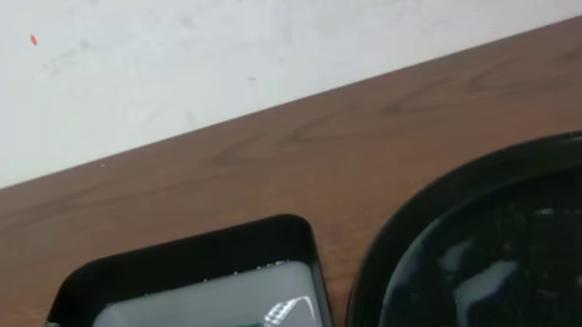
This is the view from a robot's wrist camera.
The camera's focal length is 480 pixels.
1. Quick one: depth of the surface at [548, 304]? Answer in inches.
11.1
2. When you look at this picture and think about how far things are from the camera, which would you say is nearer, the surface at [419, 304] or the surface at [125, 187]?
surface at [419, 304]
3. How much distance separates the camera from the surface at [15, 80]? Answer in inches.
21.3
4. What is the distance between the camera and the surface at [176, 159]? Answer in inches.
21.8
5. Compute the depth of the surface at [145, 177] in camera coordinates. Answer in inches.
21.1
6. Is the surface at [310, 145] less than 50 in away from where the picture was taken? True or false?
true
